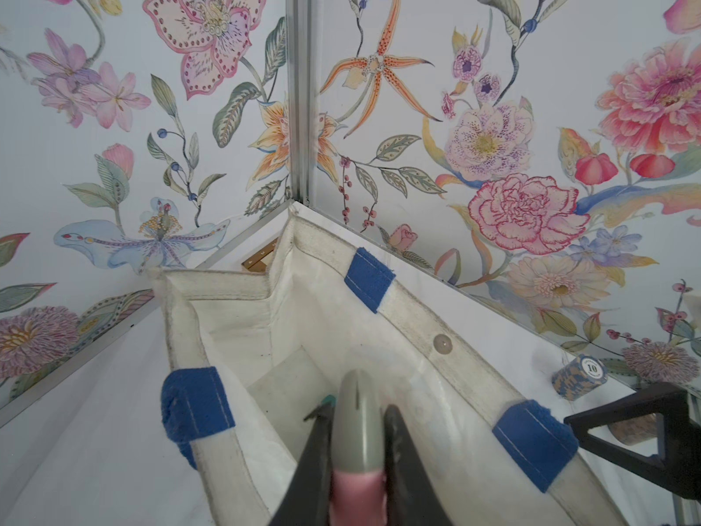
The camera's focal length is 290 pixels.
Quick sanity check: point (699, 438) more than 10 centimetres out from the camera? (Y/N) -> Y
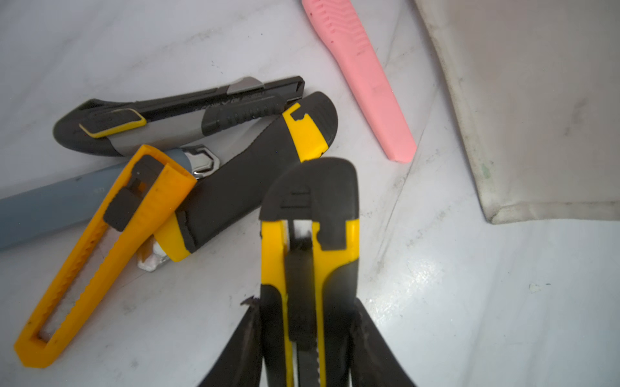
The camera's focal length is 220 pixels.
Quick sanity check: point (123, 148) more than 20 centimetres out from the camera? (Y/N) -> N
